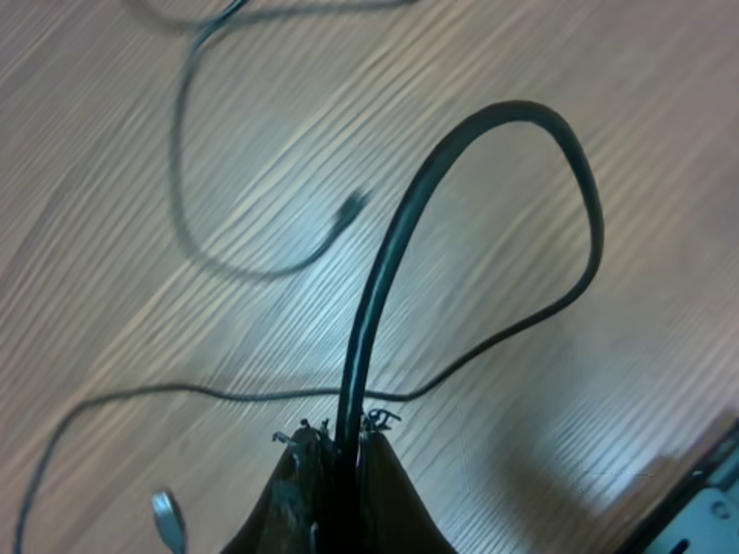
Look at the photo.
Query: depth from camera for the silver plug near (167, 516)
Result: 36.9 cm
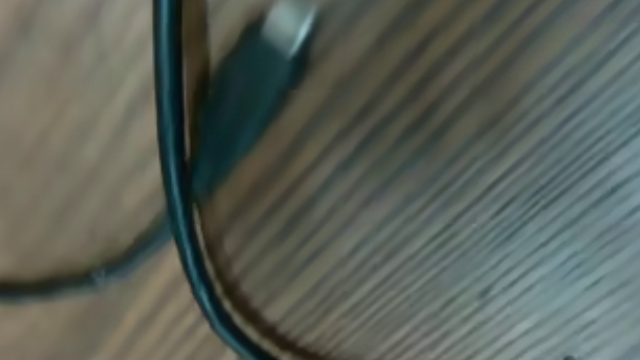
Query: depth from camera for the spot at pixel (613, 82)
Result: 11.2 cm
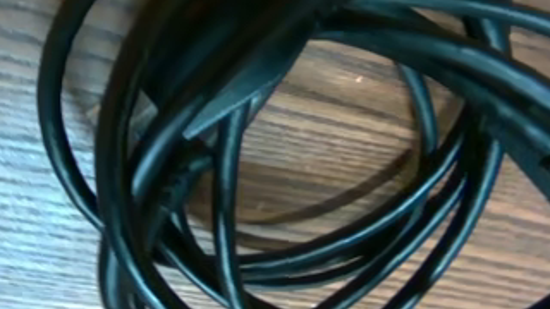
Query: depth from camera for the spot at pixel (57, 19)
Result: 10.9 cm
